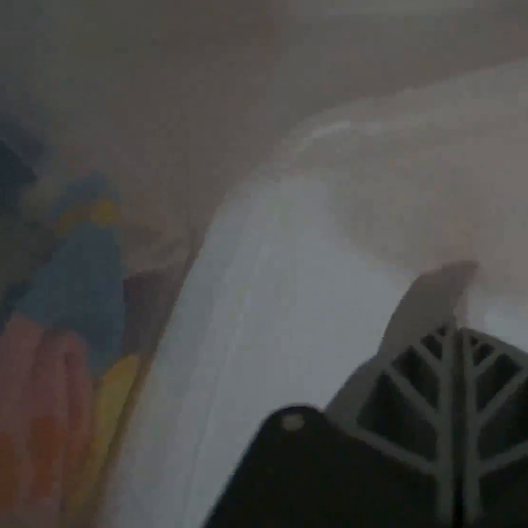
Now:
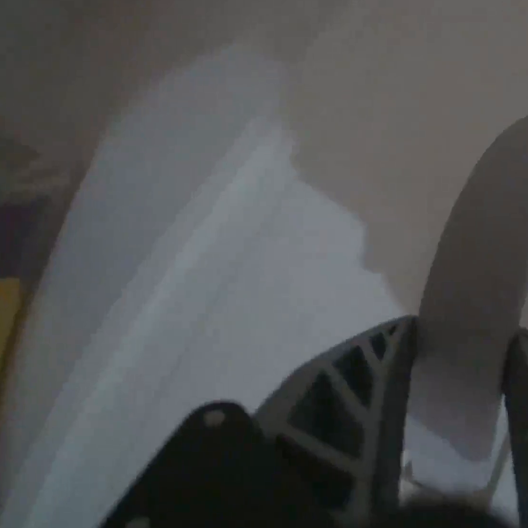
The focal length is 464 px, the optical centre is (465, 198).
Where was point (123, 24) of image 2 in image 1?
[231, 76]
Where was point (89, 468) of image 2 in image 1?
out of view
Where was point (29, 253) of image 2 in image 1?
[147, 328]
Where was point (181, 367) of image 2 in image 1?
hidden
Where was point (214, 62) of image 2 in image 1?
[328, 168]
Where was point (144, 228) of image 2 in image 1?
[264, 337]
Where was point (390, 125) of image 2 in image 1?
[486, 297]
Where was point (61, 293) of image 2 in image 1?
[182, 378]
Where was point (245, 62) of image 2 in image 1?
[358, 179]
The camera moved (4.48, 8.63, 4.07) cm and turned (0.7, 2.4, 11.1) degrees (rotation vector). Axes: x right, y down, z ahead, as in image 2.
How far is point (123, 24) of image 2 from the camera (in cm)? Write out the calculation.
Match in image 1: (231, 76)
Lens distortion: too large to triangulate
Depth ≈ 35.4 cm
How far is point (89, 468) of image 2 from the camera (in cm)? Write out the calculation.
Match in image 1: out of view, so can't triangulate
Depth ≈ 14.1 cm
